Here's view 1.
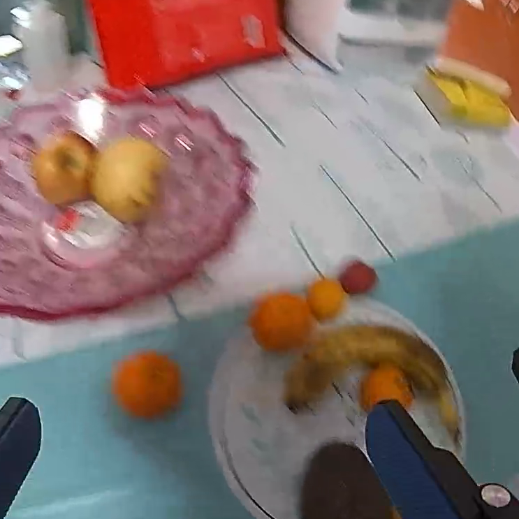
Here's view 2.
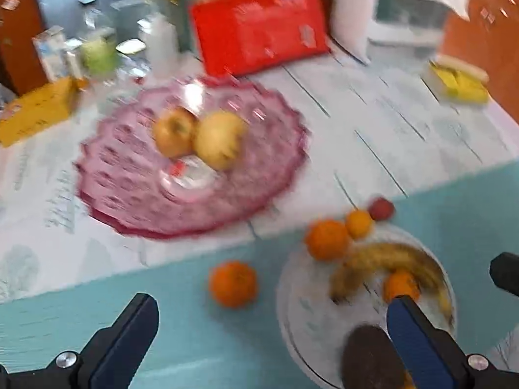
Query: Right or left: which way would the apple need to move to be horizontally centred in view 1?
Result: Right
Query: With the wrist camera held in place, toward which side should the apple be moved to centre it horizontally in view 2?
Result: Right
